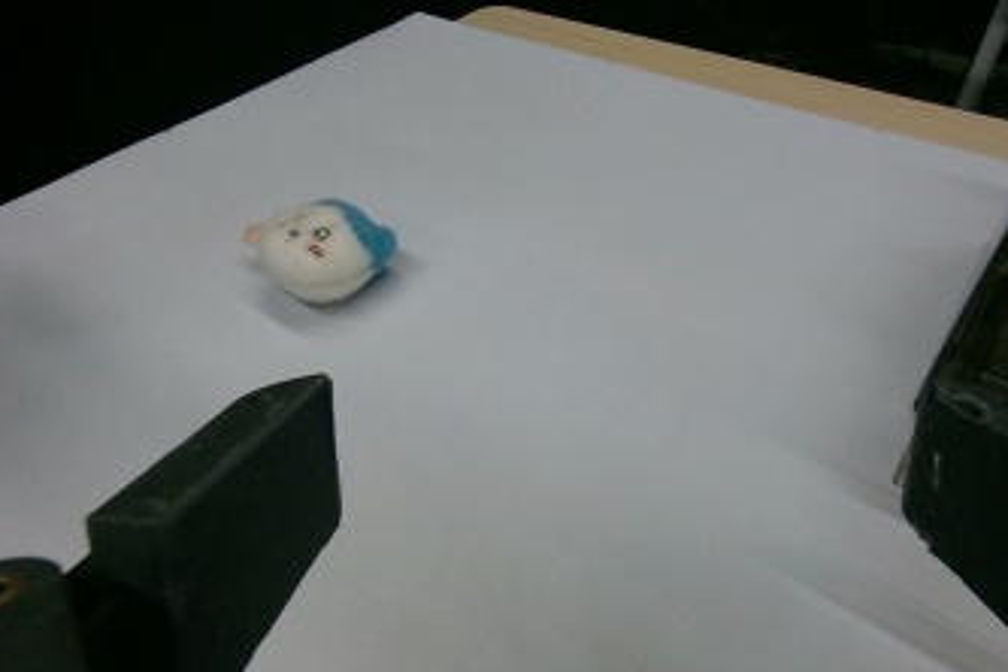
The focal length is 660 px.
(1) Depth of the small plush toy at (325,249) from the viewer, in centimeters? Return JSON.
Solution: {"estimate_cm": 29.5}
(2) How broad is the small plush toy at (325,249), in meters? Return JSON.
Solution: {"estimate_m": 0.051}
